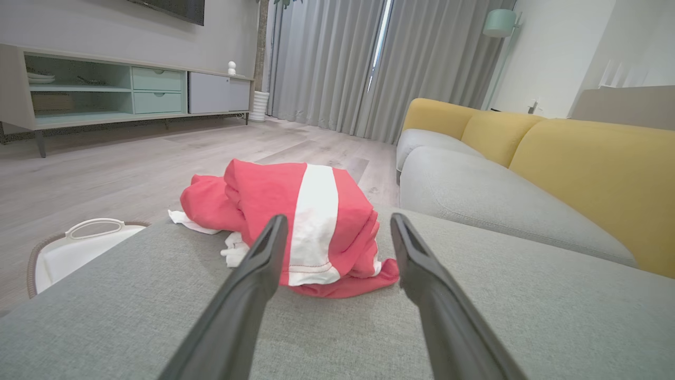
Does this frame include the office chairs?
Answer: No
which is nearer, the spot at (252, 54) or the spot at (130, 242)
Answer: spot at (130, 242)
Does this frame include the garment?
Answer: Yes
